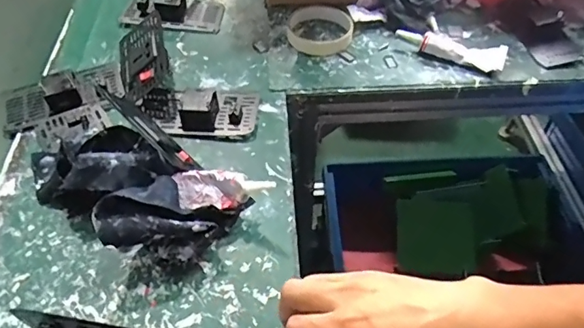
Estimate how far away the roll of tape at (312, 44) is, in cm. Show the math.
Opposite edges: (286, 30), (353, 30)
Physical size ~ 8.7 cm
Apparent size = 353 - 286 = 67 px
Focal length ~ 470 px
Distance from the camera = focal length * physical size / apparent size = 470 * 8.7 / 67 = 61.0 cm
